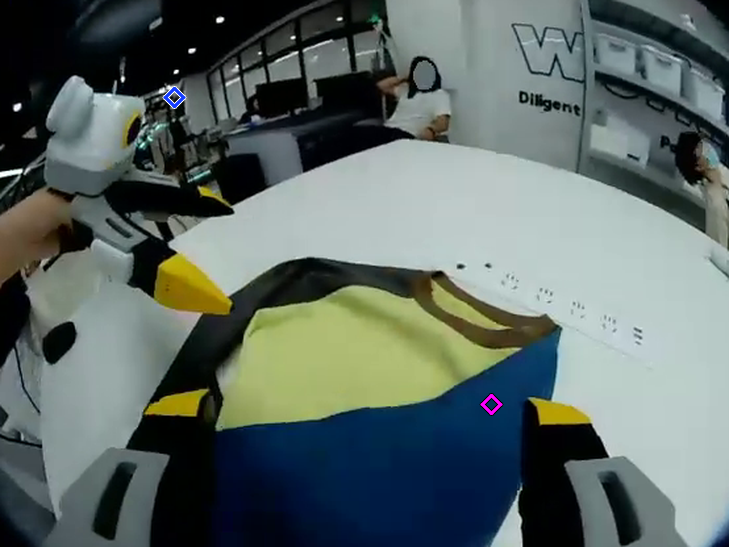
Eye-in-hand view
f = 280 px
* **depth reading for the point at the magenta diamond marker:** 16.4 cm.
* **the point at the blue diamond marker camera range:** 184.5 cm.
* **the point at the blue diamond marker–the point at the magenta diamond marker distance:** 316.4 cm.
